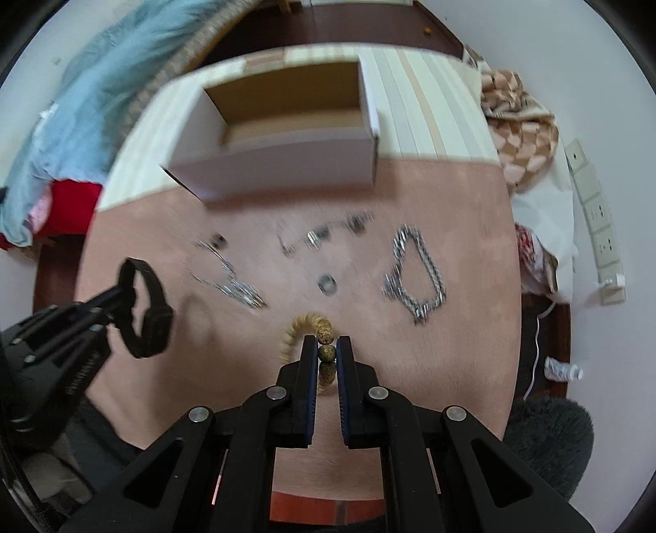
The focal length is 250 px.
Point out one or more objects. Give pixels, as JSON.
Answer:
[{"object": "checkered cloth", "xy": [520, 123]}, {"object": "thick silver chain bracelet", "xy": [414, 274]}, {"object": "wooden bead bracelet", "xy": [305, 324]}]

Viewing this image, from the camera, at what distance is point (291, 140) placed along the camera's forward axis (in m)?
0.161

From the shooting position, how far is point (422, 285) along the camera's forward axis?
0.195 m

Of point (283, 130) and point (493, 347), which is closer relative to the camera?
point (493, 347)

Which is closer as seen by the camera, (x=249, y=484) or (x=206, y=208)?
(x=249, y=484)

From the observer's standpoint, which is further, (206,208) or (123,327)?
(206,208)

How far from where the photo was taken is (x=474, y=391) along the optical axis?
17.1 cm

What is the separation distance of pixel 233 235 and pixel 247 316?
0.078 m

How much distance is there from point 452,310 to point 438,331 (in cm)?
2.1

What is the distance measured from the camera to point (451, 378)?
17.6 centimetres

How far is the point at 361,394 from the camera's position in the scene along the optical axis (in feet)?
0.248

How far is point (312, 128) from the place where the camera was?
240 mm

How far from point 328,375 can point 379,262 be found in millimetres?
108

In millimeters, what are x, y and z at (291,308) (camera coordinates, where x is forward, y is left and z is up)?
(205, 28, -25)

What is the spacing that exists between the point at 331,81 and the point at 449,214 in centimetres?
18.3

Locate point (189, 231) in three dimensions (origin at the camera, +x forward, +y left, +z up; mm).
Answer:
(235, 144, 49)

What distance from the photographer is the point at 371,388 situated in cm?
7.6

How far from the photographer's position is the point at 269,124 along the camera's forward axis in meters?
0.250
